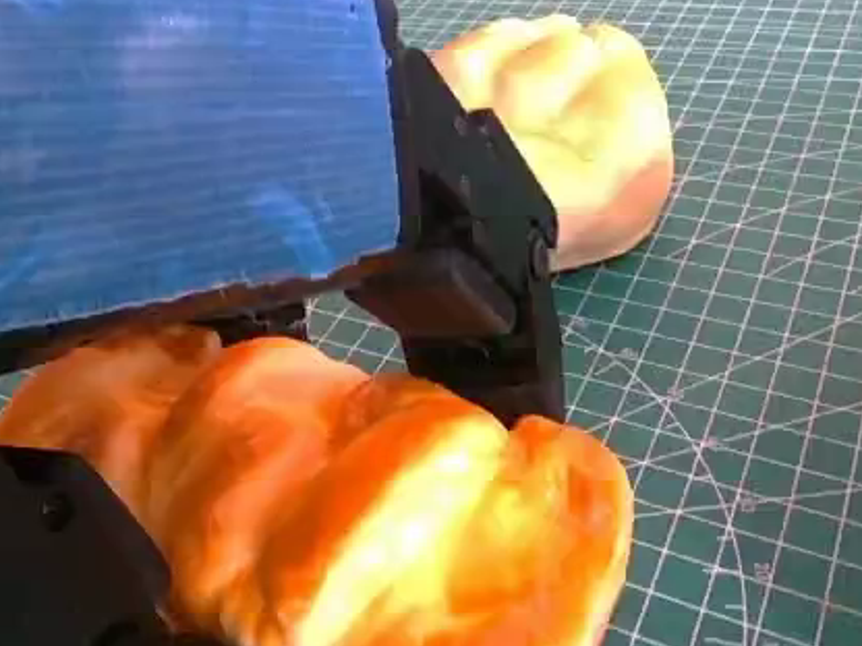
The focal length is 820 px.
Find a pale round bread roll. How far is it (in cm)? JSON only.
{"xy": [562, 106], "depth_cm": 19.4}
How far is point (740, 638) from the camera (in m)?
0.145
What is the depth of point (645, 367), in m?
0.190
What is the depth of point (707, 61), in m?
0.281
